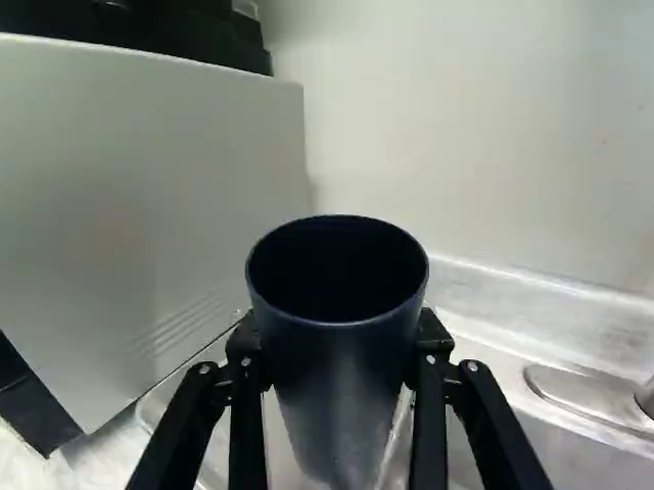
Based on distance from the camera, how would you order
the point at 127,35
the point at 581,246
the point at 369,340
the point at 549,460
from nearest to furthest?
the point at 369,340 < the point at 127,35 < the point at 549,460 < the point at 581,246

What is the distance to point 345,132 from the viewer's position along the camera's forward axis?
40.0cm

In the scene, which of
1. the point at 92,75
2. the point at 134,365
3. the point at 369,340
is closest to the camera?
the point at 369,340

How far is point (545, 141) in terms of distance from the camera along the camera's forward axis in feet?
0.94

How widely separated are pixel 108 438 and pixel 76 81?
303 mm

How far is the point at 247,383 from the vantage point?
0.11 m

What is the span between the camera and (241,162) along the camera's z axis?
0.28m

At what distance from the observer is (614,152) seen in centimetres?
25.9

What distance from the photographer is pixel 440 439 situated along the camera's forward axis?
0.291 ft

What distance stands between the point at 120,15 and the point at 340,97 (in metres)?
0.27

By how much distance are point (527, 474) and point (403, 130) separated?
379mm

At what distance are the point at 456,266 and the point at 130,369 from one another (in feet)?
1.35

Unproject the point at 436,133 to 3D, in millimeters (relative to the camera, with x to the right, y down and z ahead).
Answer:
(139, -168, 337)

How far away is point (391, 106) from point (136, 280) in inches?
14.74

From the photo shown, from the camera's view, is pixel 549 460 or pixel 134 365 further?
pixel 549 460

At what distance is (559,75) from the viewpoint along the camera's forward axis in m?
0.26

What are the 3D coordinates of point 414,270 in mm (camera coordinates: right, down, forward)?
(40, 8, 125)

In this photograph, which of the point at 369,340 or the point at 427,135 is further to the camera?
the point at 427,135

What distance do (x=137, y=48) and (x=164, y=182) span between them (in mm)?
109

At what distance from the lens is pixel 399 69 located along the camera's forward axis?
1.082 ft

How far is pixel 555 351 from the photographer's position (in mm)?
333

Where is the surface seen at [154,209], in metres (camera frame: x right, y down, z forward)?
(-0.158, -0.039, 0.211)
